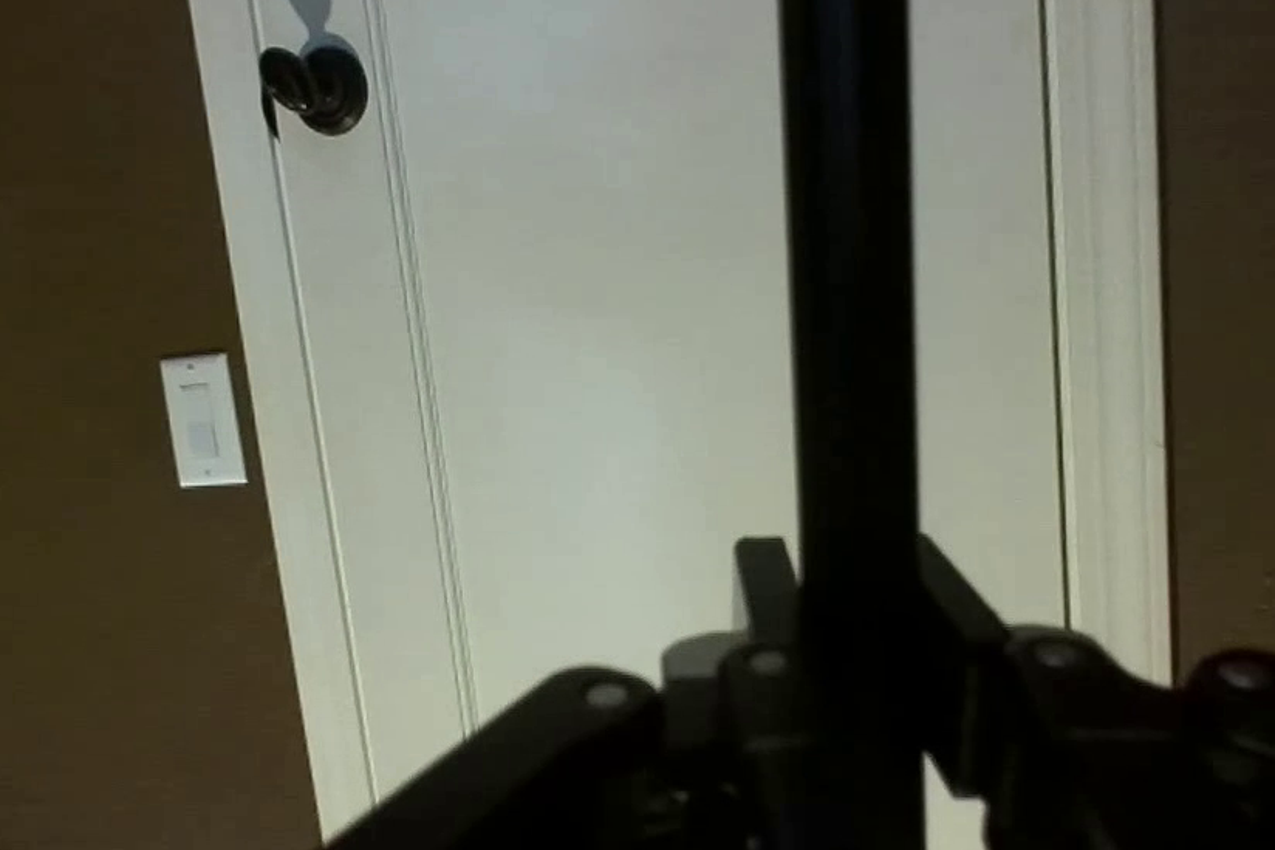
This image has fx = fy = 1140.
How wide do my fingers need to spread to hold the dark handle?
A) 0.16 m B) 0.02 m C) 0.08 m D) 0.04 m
C
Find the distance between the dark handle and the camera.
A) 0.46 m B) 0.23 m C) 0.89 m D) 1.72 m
C
